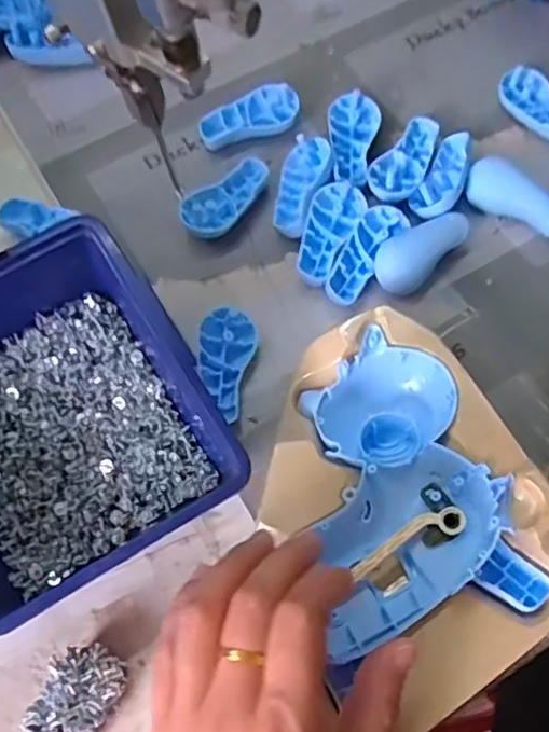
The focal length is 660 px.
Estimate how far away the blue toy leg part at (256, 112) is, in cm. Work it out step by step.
Edges: (198, 128), (300, 103)
Actual size ≈ 7.2 cm
Apparent size = √((300 − 198)² + (128 − 103)²) = 105 px
Distance = focal length × actual size / apparent size = 660 × 7.2 / 105 = 45.3 cm
